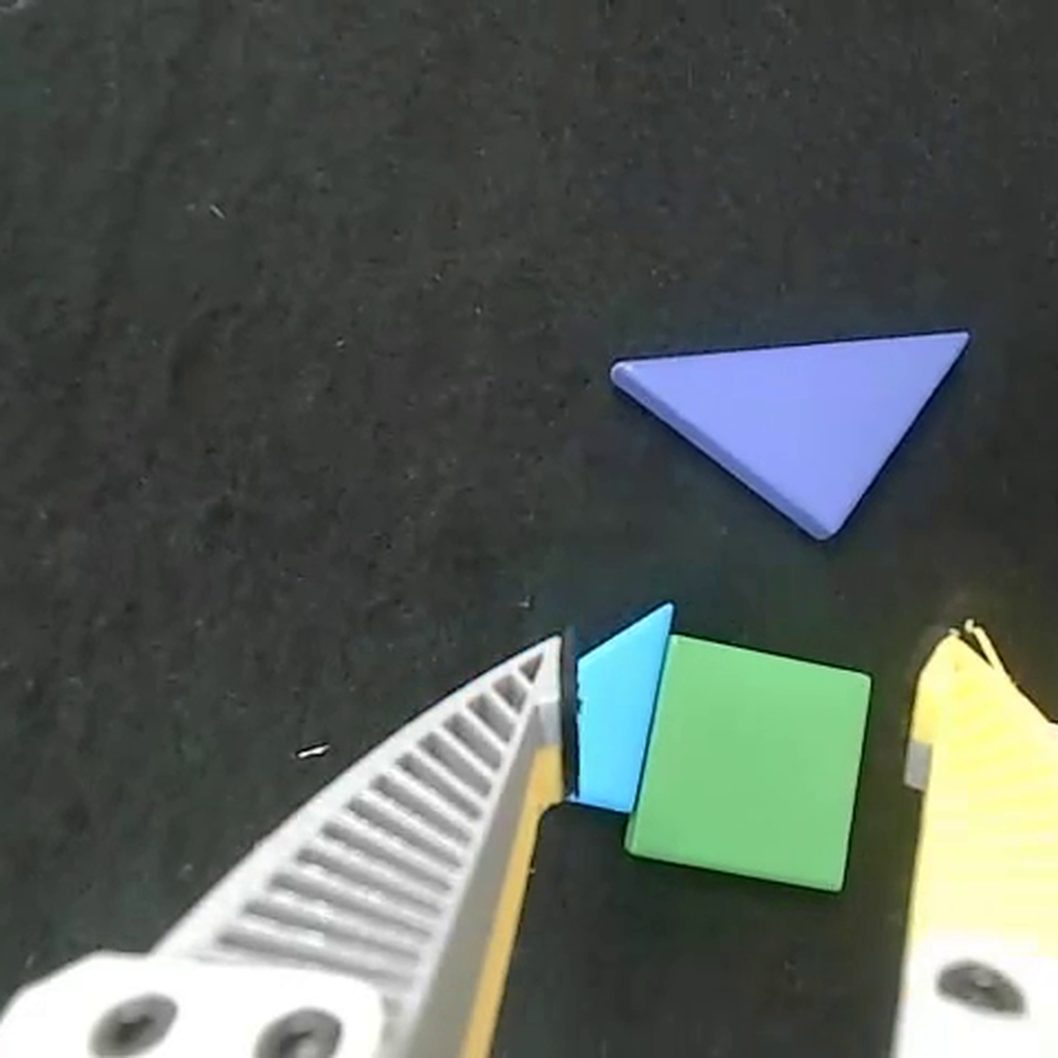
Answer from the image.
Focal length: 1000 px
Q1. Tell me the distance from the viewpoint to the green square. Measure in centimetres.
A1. 15.9cm

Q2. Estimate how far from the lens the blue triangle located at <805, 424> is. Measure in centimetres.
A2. 17.1cm

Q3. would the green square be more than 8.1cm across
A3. Nope

